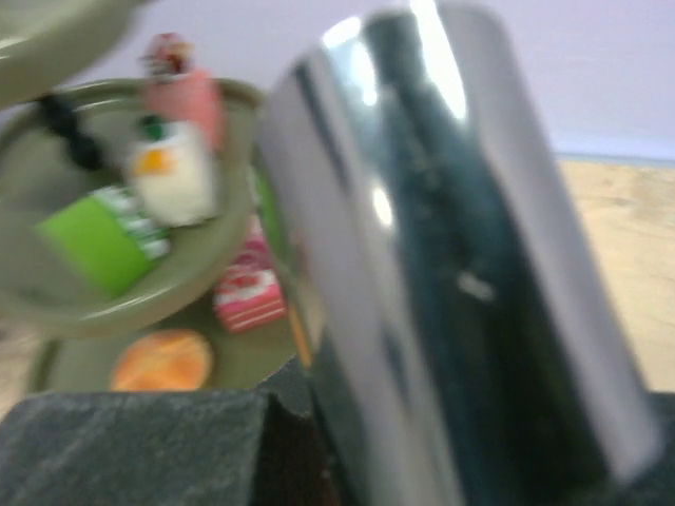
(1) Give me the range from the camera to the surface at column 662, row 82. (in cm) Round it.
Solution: Approx. 40 centimetres
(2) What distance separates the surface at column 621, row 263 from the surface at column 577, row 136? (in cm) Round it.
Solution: Approx. 17 centimetres
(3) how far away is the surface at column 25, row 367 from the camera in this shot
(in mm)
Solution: Approx. 393 millimetres
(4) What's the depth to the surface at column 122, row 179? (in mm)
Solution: Approx. 307 millimetres
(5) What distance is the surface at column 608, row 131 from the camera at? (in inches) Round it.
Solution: Approx. 18 inches
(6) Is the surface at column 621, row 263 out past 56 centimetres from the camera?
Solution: No
